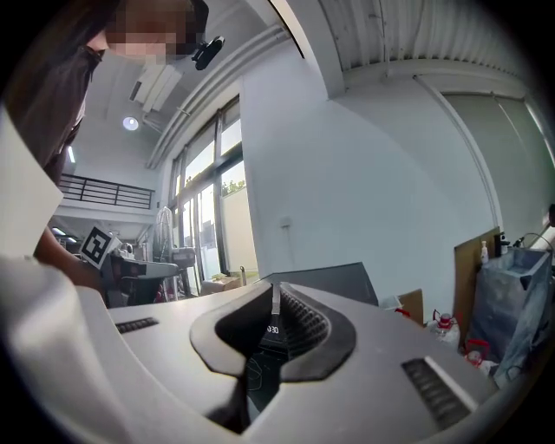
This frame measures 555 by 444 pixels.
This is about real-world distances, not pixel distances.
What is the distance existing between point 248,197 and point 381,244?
1.36m

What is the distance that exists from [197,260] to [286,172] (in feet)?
8.45

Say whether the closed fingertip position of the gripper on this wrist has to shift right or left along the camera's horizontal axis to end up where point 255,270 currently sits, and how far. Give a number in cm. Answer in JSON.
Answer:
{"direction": "left", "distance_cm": 31.5}

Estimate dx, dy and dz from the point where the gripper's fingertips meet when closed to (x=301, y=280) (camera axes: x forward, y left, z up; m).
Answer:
(0.544, -0.130, -0.262)

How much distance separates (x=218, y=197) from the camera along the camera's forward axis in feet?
7.62

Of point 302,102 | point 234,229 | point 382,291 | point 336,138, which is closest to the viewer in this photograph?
point 382,291

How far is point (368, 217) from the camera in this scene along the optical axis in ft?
2.92

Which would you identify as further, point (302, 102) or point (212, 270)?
point (212, 270)

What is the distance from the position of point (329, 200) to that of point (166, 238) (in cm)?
133.9

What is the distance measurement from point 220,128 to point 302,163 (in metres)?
2.70

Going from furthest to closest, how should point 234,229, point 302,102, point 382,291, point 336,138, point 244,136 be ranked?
1. point 234,229
2. point 244,136
3. point 302,102
4. point 336,138
5. point 382,291

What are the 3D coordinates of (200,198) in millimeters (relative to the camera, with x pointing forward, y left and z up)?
(2663, 1715, 502)

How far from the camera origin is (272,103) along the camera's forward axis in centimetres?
142.7

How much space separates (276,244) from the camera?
1.26 m

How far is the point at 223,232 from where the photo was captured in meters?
2.18

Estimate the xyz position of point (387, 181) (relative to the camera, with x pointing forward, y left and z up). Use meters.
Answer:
(0.831, -0.853, 0.305)

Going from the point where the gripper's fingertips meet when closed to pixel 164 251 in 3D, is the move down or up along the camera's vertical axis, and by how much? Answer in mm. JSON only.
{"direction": "down", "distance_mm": 185}

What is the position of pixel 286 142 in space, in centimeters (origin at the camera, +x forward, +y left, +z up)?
(127.8, -9.3, 83.2)

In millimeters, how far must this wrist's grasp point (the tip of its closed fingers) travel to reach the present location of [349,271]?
635

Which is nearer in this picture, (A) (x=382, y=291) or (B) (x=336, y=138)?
(A) (x=382, y=291)

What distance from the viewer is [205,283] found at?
60.97 inches

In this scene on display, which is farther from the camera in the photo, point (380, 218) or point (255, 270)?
point (255, 270)

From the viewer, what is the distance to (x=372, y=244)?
2.839 ft

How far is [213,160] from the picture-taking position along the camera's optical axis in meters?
2.45

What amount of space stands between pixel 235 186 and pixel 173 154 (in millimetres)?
4078

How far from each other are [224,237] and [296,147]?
1782 millimetres

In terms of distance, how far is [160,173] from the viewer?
13.023ft
